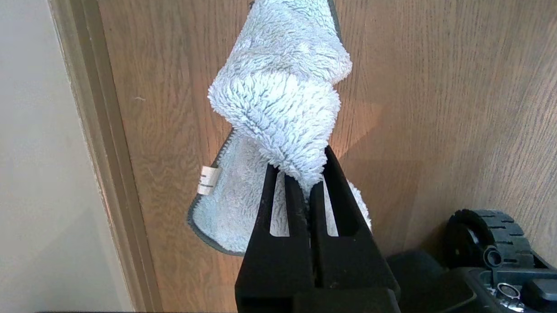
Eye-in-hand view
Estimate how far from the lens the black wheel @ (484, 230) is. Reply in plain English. I'd estimate 17.8 inches.
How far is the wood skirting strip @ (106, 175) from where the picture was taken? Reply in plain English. I'd estimate 17.5 inches.
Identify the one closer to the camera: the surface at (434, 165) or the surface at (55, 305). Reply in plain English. Closer: the surface at (55, 305)
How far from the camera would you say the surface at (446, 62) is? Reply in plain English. I'd say 16.9 inches.
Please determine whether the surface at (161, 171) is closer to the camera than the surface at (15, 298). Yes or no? no
